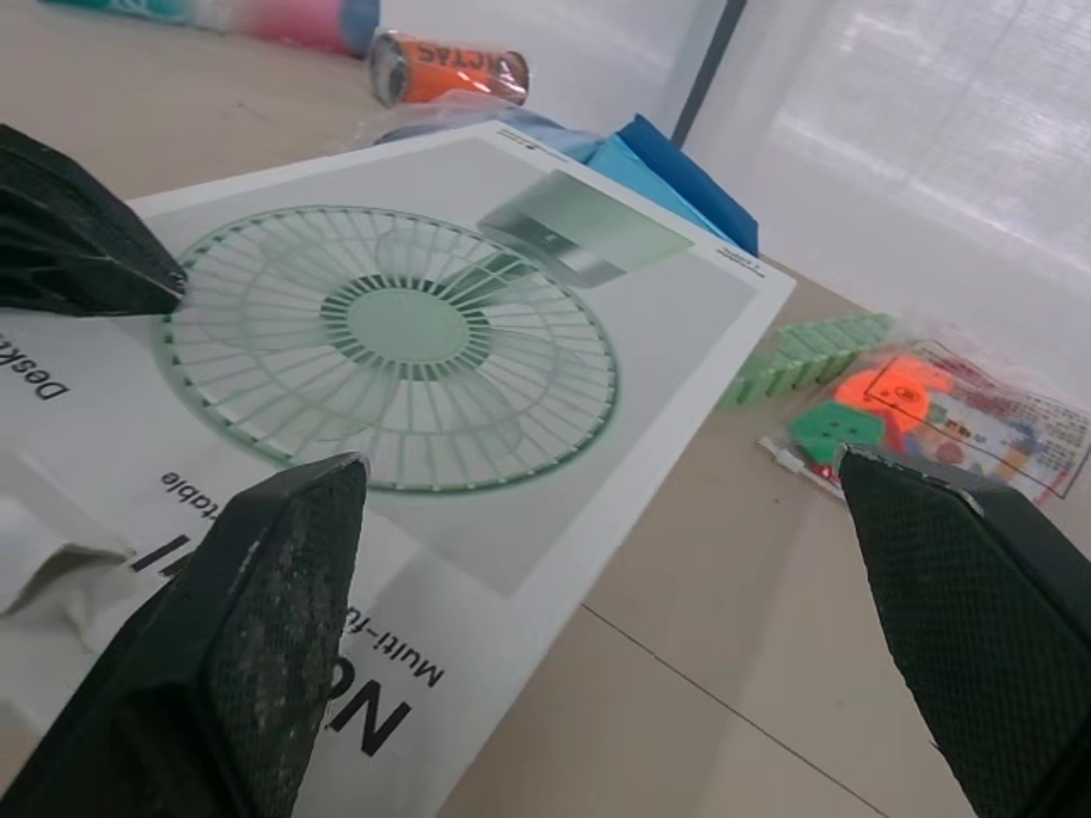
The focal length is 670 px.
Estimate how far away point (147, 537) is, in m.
0.11
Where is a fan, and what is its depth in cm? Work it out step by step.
Pixel: (392, 336)
Edges: (189, 295), (613, 410)
Apparent size = √((613 - 189)² + (410 - 295)²) = 439 px
Physical size ≈ 10.4 cm
Distance = focal length · physical size / apparent size = 670 · 10.4 / 439 = 15.9 cm
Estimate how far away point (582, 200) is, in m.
0.26
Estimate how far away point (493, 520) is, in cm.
12.9
